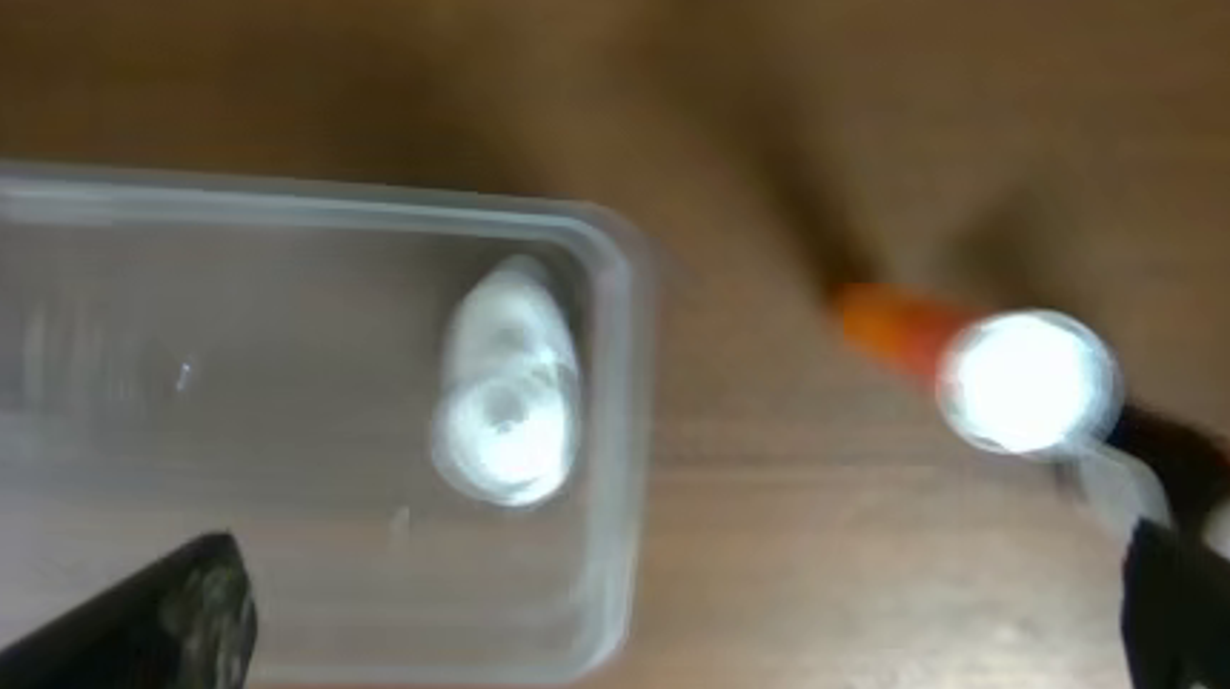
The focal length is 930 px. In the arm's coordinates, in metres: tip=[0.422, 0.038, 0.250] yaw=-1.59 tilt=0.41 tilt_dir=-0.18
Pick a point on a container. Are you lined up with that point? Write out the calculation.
Container: pixel (92, 364)
Where the gripper would land: (606, 318)
Offset right in the picture ≈ -0.191 m
Offset up in the picture ≈ -0.018 m
Picture right, in the arm's axes = (cos(yaw), sin(yaw)) = (cos(-1.59), sin(-1.59)) = (-0.019, -1.000)
Picture up, in the arm's axes = (-sin(yaw), cos(yaw)) = (1.000, -0.019)
Move = offset right × picture right + offset up × picture up = -0.191 × (-0.019, -1.000) + (-0.018) × (1.000, -0.019) = (-0.014, 0.191) m
Target = tip + move = (0.422, 0.038) + (-0.014, 0.191) = (0.408, 0.229) m
Length of the move = √((-0.014)² + 0.191²) = 0.192 m
Lined up (within 0.02 m)? 0.192 ≥ 0.02, so no
